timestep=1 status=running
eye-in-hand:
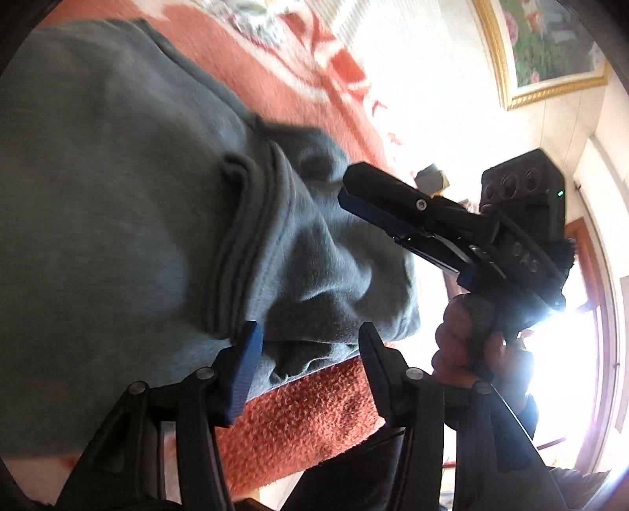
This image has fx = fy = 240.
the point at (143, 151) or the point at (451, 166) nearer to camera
the point at (143, 151)
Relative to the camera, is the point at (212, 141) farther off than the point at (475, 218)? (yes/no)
yes
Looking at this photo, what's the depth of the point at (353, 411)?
19.7 cm
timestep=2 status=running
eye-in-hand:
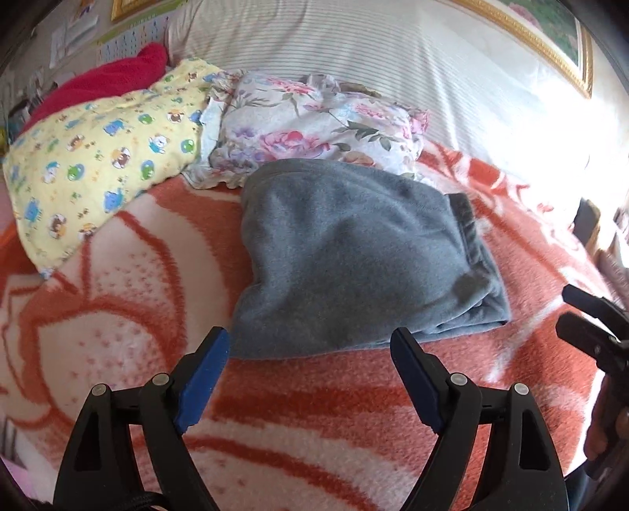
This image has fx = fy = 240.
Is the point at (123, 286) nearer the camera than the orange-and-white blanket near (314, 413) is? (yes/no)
no
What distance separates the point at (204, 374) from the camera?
8.1 cm
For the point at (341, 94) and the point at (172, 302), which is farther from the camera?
the point at (341, 94)
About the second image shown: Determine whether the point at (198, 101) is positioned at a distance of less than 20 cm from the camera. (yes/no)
no
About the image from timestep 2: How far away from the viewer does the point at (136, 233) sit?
26.3 cm
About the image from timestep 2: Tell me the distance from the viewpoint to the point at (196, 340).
19.6 cm
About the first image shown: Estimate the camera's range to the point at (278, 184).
12.8 cm
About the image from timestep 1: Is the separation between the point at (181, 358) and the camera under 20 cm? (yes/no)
yes
